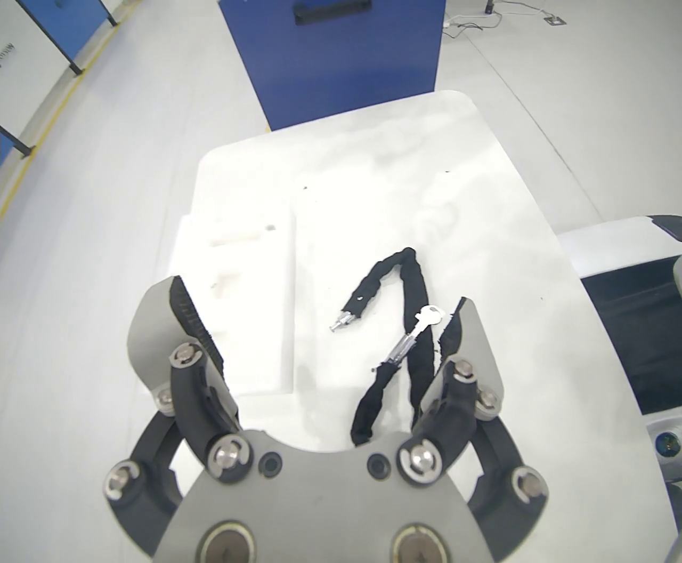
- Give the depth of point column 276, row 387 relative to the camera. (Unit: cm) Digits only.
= 30.2
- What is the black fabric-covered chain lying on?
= A white table
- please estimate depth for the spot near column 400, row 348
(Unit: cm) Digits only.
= 31.9
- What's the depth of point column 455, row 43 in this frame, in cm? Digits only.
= 157.6
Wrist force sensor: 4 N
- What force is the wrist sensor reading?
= 4 N
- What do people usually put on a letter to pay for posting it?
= A postage stamp
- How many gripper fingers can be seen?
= Two gripper fingers can be seen.
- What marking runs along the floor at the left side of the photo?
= A yellow line runs along the floor there.
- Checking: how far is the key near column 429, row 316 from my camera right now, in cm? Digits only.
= 32.8
